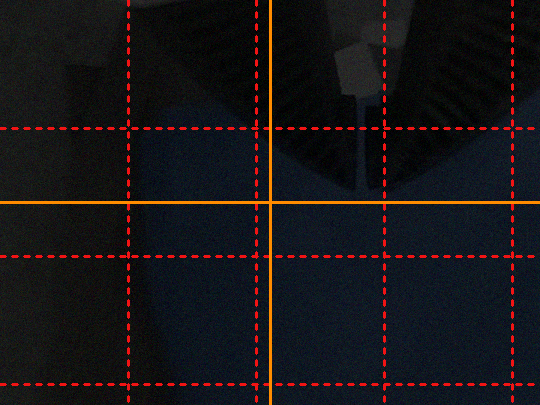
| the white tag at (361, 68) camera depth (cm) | 19 |
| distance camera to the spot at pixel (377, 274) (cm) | 18 |
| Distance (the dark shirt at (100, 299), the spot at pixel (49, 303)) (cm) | 6 |
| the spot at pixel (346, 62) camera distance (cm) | 19 |
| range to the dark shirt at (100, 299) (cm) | 20 |
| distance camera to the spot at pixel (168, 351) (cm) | 18 |
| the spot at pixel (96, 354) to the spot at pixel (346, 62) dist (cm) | 12 |
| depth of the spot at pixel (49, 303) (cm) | 25 |
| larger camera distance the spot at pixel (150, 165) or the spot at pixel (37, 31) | spot at pixel (37, 31) |
